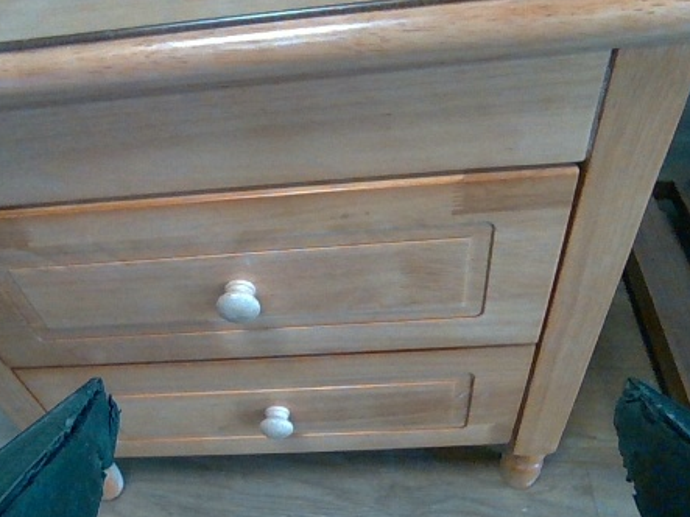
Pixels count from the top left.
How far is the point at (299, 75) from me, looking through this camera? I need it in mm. 260
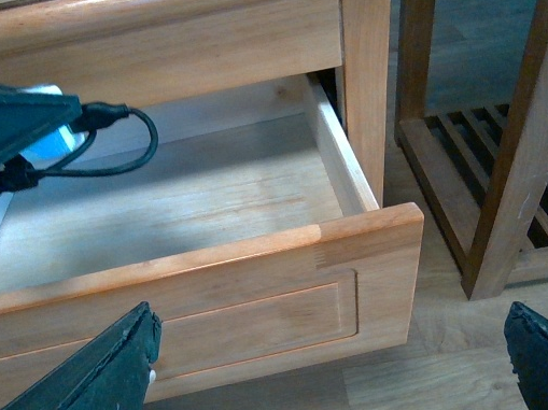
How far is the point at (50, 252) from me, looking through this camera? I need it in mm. 412
